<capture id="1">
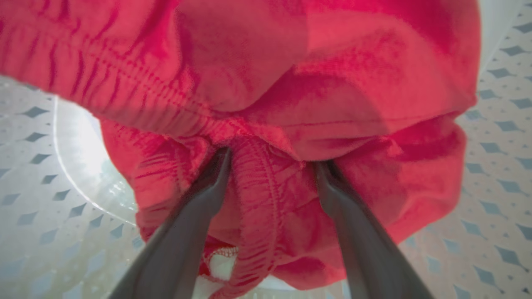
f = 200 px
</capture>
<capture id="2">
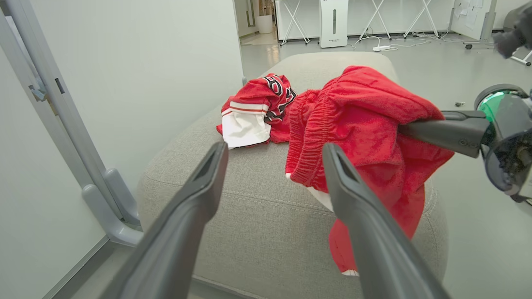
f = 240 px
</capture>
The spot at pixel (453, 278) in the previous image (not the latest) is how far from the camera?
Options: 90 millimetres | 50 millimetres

90 millimetres

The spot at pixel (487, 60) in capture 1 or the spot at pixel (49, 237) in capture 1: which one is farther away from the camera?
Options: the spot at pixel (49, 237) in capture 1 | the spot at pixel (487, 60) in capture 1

the spot at pixel (487, 60) in capture 1

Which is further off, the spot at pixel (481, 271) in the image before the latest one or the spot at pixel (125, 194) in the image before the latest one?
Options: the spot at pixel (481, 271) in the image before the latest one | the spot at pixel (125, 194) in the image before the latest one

the spot at pixel (125, 194) in the image before the latest one

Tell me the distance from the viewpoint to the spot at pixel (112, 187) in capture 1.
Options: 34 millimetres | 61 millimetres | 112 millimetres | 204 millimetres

112 millimetres

